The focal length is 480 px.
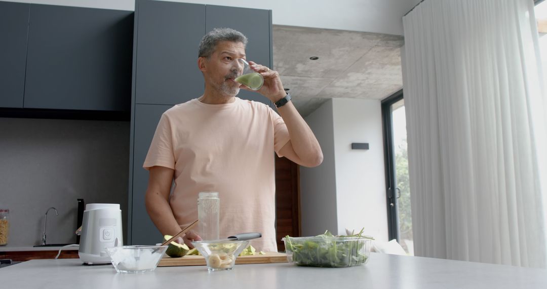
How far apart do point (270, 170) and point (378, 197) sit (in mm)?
4408

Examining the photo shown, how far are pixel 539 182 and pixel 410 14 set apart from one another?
1.86 m

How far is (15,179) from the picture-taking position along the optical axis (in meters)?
3.42

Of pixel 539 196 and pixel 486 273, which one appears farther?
pixel 539 196

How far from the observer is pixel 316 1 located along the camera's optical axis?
3.90 m

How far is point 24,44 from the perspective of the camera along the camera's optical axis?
321cm

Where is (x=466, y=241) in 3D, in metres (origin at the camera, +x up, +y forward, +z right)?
(-0.64, 3.19, 1.28)

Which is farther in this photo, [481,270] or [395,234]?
[395,234]

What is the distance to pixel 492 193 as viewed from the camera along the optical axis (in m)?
2.97

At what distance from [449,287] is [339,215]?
5217 millimetres

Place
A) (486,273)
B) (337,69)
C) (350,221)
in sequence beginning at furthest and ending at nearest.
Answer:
(350,221), (337,69), (486,273)

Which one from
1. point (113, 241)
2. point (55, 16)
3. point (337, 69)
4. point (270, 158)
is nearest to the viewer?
point (113, 241)

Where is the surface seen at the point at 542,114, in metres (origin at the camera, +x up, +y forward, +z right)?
(0.17, 2.69, 1.51)

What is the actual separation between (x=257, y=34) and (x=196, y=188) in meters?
1.89

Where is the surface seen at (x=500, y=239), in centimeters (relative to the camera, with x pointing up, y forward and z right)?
(-57, 287, 136)

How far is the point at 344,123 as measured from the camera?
20.1 ft

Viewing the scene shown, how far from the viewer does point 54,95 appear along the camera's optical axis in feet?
10.5

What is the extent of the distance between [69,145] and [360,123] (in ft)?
12.2

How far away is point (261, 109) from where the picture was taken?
1.94 meters

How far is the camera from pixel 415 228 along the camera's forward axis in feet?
12.9

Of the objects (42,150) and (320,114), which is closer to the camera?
(42,150)

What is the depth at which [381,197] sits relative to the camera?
604 centimetres

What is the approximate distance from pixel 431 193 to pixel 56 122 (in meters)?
2.84
